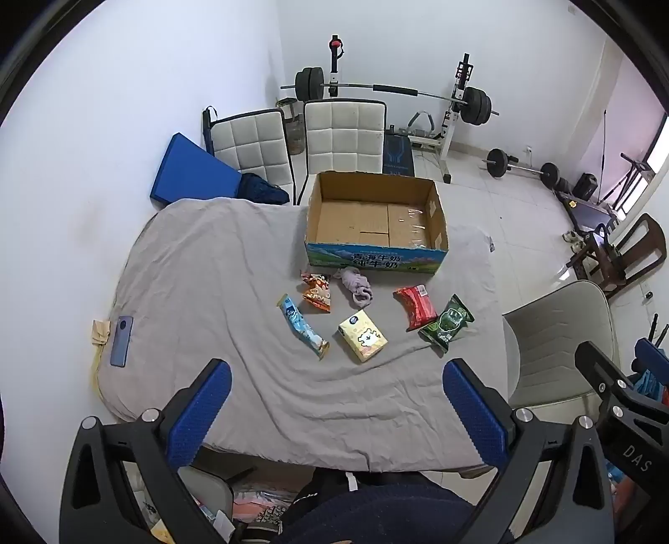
<question>Give me the range from the camera to the open cardboard box located at column 376, row 251. Answer in meters.</question>
<answer>0.551 meters</answer>
<question>Depth comparison between the blue mat located at column 188, row 171 and the grey cloth located at column 201, row 268: which is farther?</question>
<answer>the blue mat</answer>
<question>depth of the green packet located at column 446, row 327
Answer in meters.</question>
<answer>0.550 meters</answer>
<question>Guess how far the orange snack bag located at column 317, row 291 is from the lens. Answer in meters.</question>
<answer>0.590 meters</answer>
<question>Which is farther from the spot the photo was taken from, the surface at column 321, row 206 or the blue packet located at column 303, row 326?</question>
<answer>the surface at column 321, row 206</answer>
<question>Tell me the distance between the camera and the phone located at column 121, row 341. Answer in meters.</question>
<answer>0.523 meters</answer>
<question>Can you tell how far the yellow tissue pack located at column 363, row 336 is from the camera (meters)?</question>
<answer>0.535 meters</answer>
<question>How far would I have to move to get from the surface at column 218, row 168 to the blue mat located at column 188, row 171 in a straight line (meters)?</question>
<answer>0.170 meters</answer>
